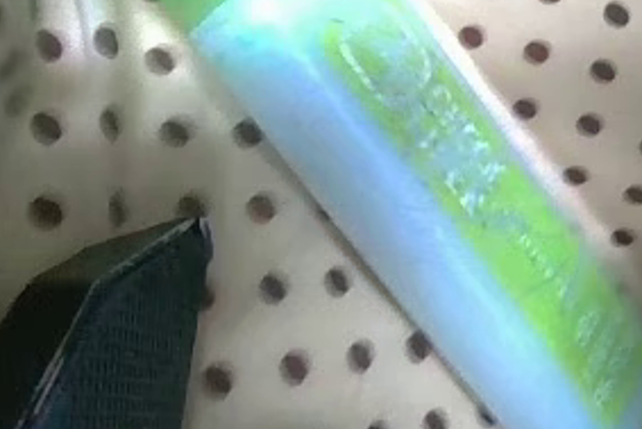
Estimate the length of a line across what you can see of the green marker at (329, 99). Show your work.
Real span ≈ 2.3 cm
Edges: (274, 144), (427, 22)
Apparent span = √((427 - 274)² + (144 - 22)²) = 196 px
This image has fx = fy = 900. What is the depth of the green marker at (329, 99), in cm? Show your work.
Distance from the camera = focal length · real span / apparent span = 900 · 2.3 / 196 = 10.6 cm
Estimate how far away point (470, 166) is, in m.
0.11
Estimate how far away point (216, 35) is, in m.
0.10
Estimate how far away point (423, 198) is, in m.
0.10
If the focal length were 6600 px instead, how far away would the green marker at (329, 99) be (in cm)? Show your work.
Distance from the camera = focal length · real span / apparent span = 6600 · 2.3 / 196 = 77.4 cm
